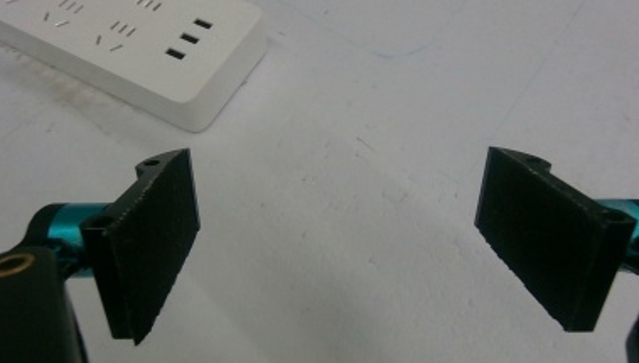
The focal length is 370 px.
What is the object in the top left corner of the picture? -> It is a white power strip with sockets and USB ports.
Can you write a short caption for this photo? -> An open black gripper faces a scuffed white surface with a power strip nearby.
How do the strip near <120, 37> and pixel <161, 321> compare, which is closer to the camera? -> Pixel <161, 321>, it seems.
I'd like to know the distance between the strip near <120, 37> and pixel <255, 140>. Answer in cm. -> 10.2 cm or so.
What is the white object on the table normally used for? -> Plugging in and charging electrical devices
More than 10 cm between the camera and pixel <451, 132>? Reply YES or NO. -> YES
